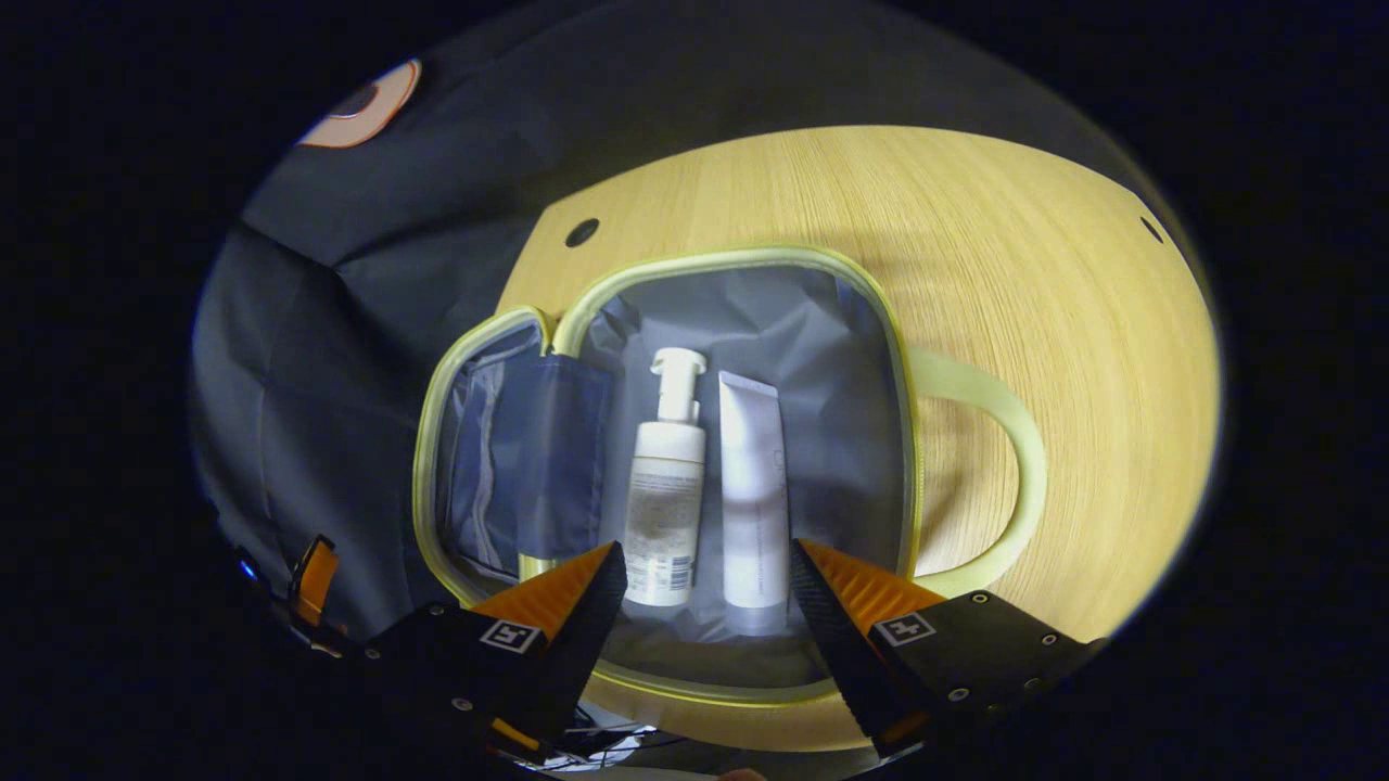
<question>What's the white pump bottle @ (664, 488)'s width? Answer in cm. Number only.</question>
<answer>4.5</answer>
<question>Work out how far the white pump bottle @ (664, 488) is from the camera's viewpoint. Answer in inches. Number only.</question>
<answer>7.8</answer>
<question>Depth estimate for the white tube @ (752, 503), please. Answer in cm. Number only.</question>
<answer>18.8</answer>
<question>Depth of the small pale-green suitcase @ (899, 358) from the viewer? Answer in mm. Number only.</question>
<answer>140</answer>
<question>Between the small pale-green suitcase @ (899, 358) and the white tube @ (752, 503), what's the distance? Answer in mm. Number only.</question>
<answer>118</answer>
